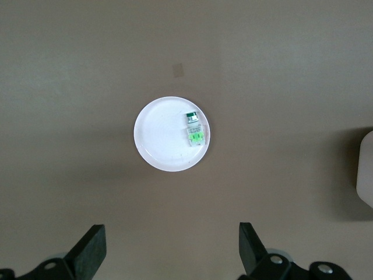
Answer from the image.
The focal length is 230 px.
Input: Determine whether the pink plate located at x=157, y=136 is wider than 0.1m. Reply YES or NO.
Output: YES
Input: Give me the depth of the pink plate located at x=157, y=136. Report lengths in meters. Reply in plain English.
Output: Depth: 0.565m.
